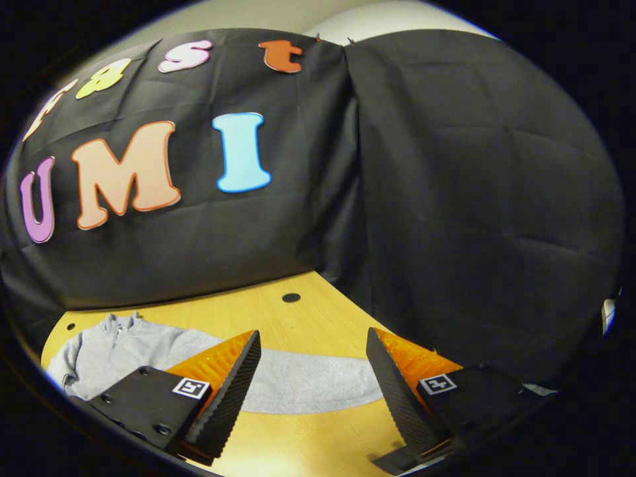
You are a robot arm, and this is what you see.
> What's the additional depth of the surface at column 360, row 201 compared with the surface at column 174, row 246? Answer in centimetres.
About 35.7cm
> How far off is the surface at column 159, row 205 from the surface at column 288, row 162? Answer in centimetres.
About 44.8cm
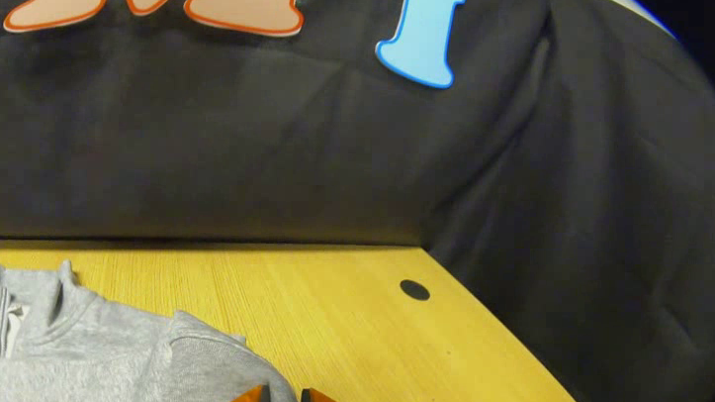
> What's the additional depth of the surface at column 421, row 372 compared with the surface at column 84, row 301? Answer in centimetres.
About 9.4cm
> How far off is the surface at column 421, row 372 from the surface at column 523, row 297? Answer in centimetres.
About 50.3cm
